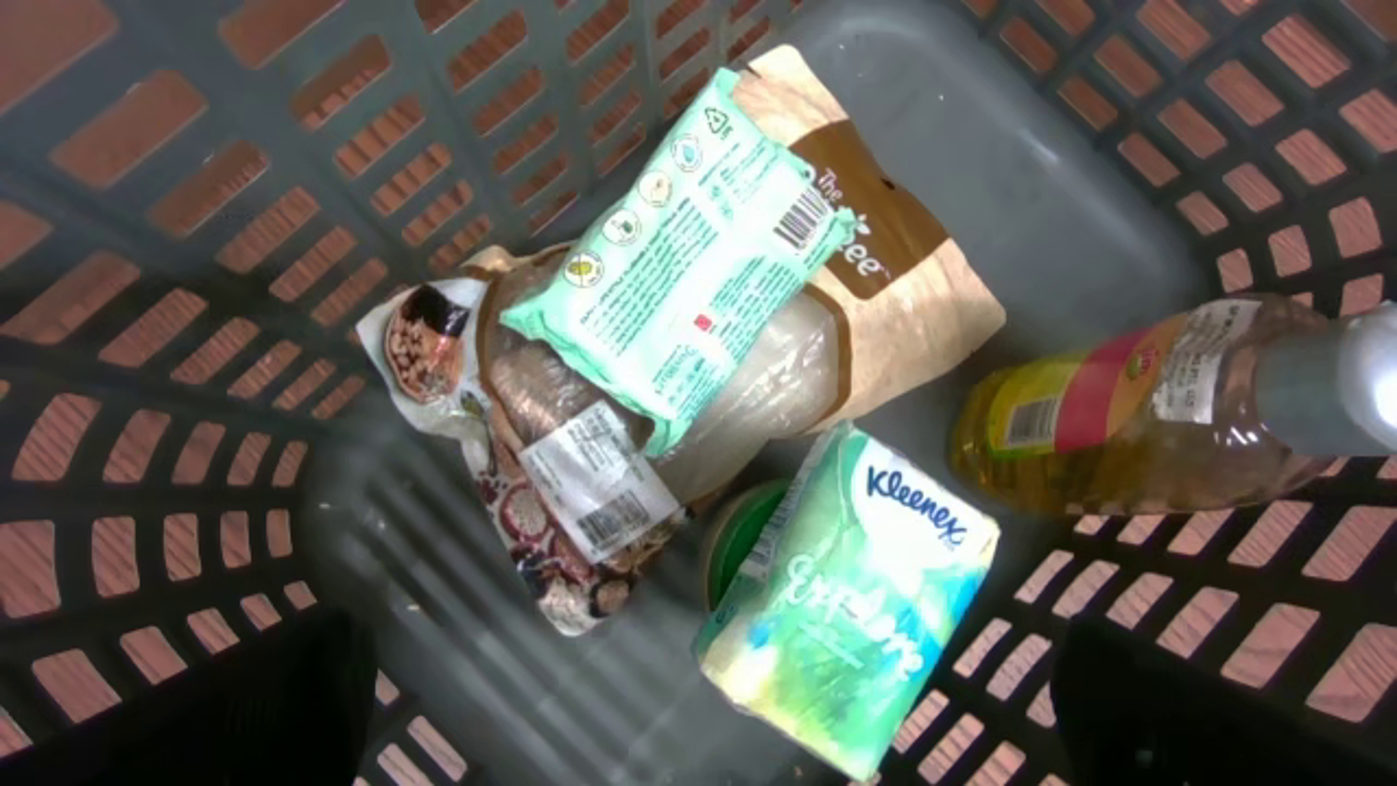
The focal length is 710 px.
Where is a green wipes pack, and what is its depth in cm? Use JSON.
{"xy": [701, 252], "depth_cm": 24.9}
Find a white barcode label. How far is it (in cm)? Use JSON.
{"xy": [603, 492], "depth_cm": 25.3}
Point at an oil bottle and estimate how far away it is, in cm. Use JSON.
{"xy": [1190, 418], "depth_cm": 17.4}
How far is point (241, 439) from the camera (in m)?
0.225
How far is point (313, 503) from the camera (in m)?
0.268
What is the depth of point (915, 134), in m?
0.320
